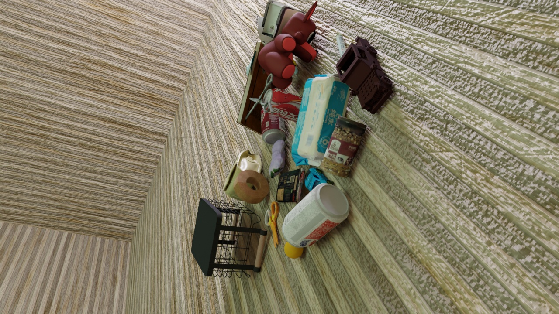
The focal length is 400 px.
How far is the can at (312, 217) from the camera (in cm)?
76.1
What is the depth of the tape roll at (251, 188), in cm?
107.1
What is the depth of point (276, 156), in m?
1.02
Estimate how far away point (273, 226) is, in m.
0.98
